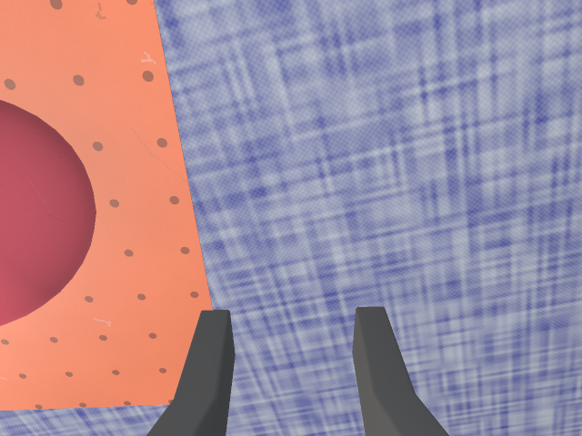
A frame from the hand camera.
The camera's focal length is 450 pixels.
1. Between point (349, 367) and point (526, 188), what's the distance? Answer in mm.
108 mm
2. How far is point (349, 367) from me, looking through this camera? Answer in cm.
Close to 20.7 cm.
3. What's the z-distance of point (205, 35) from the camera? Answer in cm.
The depth is 13.5 cm.
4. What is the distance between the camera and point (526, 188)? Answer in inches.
About 6.3 in.
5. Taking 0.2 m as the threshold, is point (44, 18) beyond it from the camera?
No
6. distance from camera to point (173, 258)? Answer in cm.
It's 17.6 cm away.
